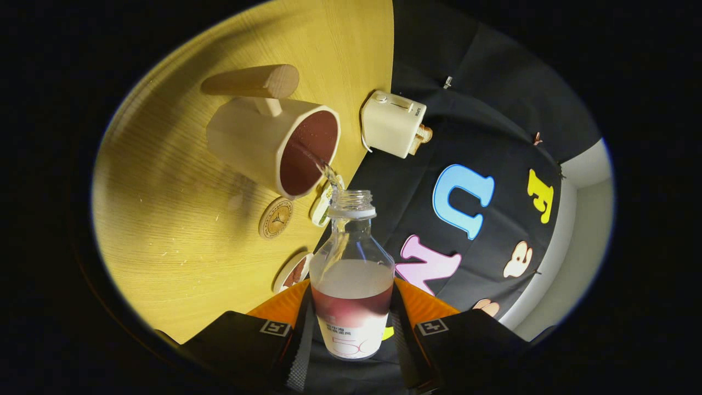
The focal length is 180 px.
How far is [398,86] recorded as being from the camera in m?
0.782

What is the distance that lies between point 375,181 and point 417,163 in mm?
207

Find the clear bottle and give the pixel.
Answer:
(351, 274)

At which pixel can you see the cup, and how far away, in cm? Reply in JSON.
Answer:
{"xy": [258, 142], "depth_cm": 8.4}

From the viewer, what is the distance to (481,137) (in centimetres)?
72.5

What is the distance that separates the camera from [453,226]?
68.8cm

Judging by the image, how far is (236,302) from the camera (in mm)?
236

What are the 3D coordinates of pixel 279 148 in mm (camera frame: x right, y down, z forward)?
(-39, -33, 83)

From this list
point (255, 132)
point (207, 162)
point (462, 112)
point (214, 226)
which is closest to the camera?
point (255, 132)

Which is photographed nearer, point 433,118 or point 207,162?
point 207,162

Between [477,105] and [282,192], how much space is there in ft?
3.742

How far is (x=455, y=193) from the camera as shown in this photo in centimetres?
70.0

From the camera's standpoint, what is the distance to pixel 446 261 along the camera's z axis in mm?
676

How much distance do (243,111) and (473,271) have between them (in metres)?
0.961

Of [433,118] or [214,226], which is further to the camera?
[433,118]

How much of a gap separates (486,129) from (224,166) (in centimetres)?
114.5

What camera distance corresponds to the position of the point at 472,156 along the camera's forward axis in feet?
2.352

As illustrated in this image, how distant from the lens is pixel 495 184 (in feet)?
2.272

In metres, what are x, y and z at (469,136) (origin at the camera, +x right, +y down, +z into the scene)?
(0.584, -0.405, 0.730)
